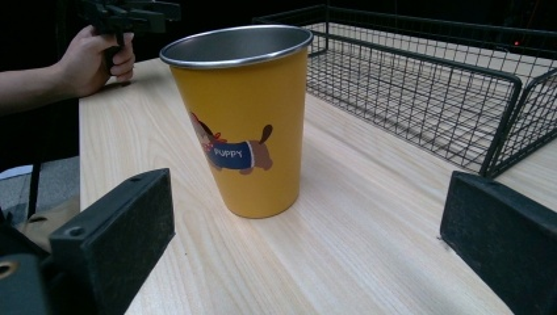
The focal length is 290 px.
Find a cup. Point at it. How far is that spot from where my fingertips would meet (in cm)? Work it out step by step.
Where the fingertips would meet: at (300, 174), depth ≈ 11.2 cm
Cup: at (239, 118), depth ≈ 14.7 cm
Ahead = object depth - fingertip depth = 14.7 - 11.2 = 3.5 cm
Right of the fingertips ≈ -2.8 cm
Down from the fingertips ≈ -2.6 cm
Straight-line distance = √(ahead² + right² + down²) = √(3.5² + (-2.8)² + (-2.6)²) = 5.2 cm
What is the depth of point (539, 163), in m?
0.218
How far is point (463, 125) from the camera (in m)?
0.272
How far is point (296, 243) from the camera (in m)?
0.178
